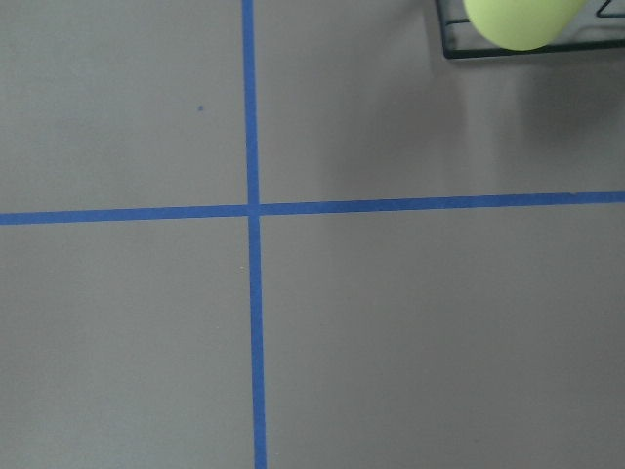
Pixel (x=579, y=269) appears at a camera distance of 0.366 m.
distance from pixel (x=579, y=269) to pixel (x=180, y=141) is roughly 0.348 m
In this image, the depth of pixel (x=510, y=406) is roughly 0.364 m.
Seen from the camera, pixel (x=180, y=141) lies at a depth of 0.389 m.
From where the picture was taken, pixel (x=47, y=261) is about 0.390 m away.
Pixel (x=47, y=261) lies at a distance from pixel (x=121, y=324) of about 0.086 m.
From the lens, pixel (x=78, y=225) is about 0.390 m away.
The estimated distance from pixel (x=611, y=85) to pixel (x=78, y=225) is 0.463 m.
